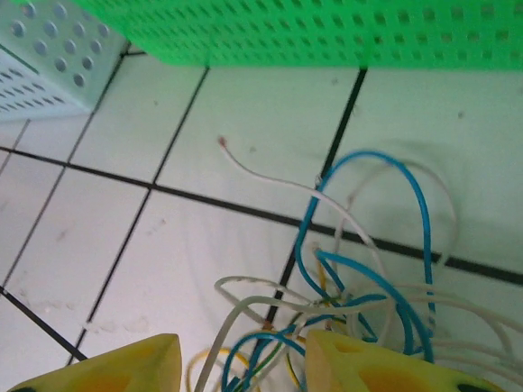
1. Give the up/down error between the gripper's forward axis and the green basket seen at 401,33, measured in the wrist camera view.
Approximately 76 mm up.
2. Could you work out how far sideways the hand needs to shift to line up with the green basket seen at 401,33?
Looks like 55 mm right.
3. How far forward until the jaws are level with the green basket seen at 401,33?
69 mm along the approach axis.
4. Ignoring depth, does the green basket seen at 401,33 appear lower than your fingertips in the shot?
No.
